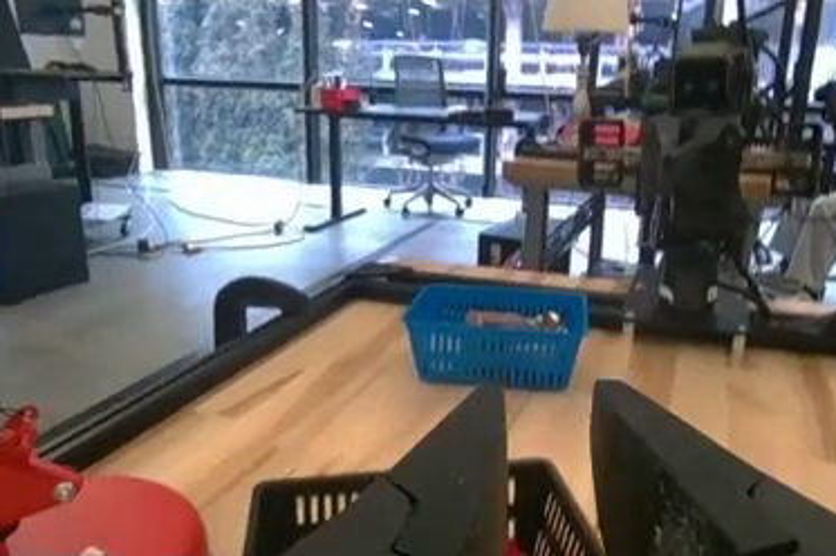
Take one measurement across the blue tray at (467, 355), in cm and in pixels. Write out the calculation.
True size ≈ 14.2 cm
Edges: (410, 330), (582, 343)
Size in the image = √((582 - 410)² + (343 - 330)²) = 172 px
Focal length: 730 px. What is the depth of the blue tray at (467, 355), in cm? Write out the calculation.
Distance = focal length × true size / size in the image = 730 × 14.2 / 172 = 60.3 cm
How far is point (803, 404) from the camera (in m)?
0.595
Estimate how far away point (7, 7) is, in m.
3.632
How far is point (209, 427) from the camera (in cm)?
53.2
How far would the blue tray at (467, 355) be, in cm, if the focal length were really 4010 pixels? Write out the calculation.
Distance = focal length × true size / size in the image = 4010 × 14.2 / 172 = 331.1 cm
